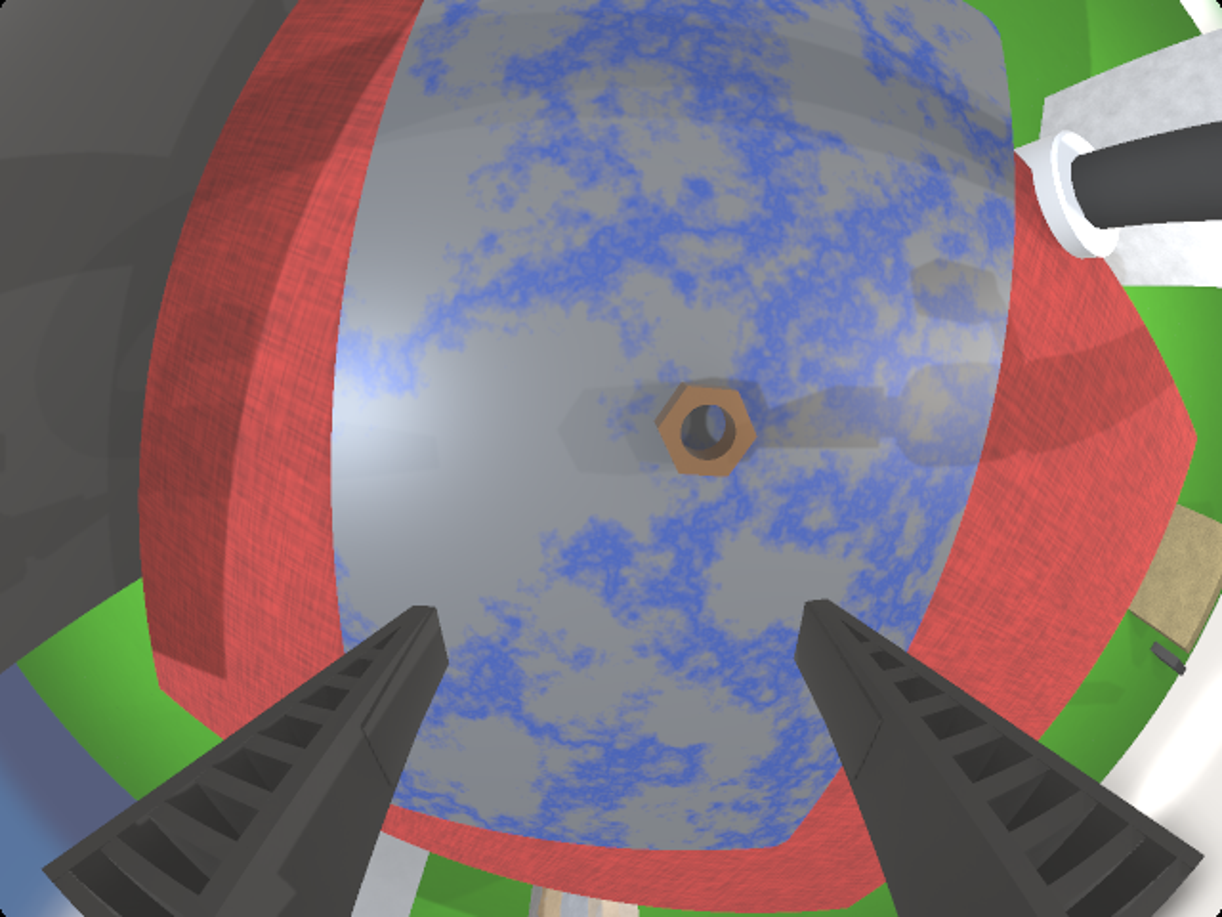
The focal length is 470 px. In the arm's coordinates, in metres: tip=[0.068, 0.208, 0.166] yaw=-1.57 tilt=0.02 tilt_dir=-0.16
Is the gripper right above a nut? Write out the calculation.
Nut: at (724, 447)
Spot straight below the gripper: (617, 463)
Gap right in the picture ≈ 0.048 m
Gap up in the picture ≈ 0.010 m
Picture right, in the arm's axes = (cos(yaw), sin(yaw)) = (cos(-1.57), sin(-1.57)) = (0.001, -1.000)
Picture up, in the arm's axes = (-sin(yaw), cos(yaw)) = (1.000, 0.001)
Move = gap right × picture right + gap up × picture up = 0.048 × (0.001, -1.000) + 0.010 × (1.000, 0.001) = (0.010, -0.048) m
Goal = tip + move = (0.068, 0.208) + (0.010, -0.048) = (0.078, 0.160) m
Length of the move = √(0.010² + (-0.048)²) = 0.049 m
Lined up (within 0.02 m)? 0.049 ≥ 0.02, so no
